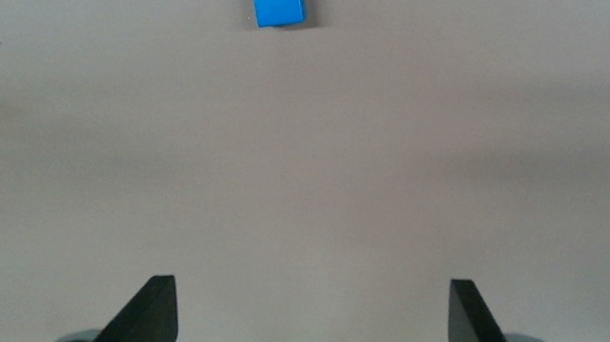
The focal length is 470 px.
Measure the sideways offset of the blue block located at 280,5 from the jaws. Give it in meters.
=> left: 0.059 meters
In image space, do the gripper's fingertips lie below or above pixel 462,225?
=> below
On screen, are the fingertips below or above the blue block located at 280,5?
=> below
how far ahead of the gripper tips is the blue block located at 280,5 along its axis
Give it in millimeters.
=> roughly 353 millimeters
